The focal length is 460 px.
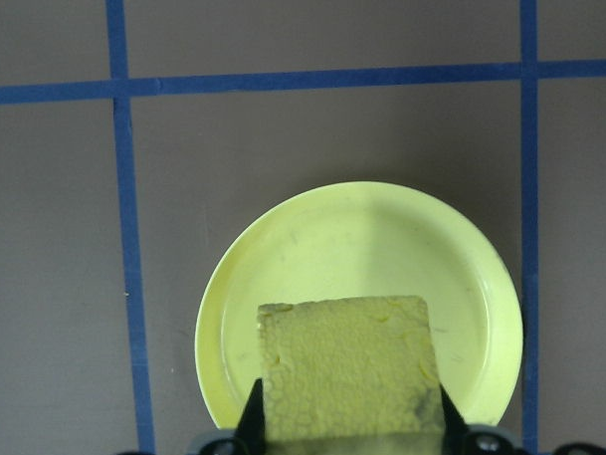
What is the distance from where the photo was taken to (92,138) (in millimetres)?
263

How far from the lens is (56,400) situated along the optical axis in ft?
0.905

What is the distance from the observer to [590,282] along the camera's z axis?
0.271 m

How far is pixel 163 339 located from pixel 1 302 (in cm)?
9.6

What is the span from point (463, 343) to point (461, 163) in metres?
0.106

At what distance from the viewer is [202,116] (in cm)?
26.2

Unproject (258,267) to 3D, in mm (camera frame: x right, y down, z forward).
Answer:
(-26, 23, 264)

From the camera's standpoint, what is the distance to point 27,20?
25.7cm

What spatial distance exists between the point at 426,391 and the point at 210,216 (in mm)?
171

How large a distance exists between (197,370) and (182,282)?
2.01 inches

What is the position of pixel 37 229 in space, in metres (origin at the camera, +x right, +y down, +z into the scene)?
(-0.153, 0.001, 0.267)

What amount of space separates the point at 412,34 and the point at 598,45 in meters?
0.108

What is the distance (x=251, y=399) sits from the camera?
138mm

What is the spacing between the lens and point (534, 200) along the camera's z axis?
0.267 m

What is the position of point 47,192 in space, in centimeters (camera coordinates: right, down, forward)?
(-14.6, -2.0, 26.5)

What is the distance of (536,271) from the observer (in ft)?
0.887

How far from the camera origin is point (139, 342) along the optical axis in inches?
10.75

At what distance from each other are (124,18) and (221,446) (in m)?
0.237
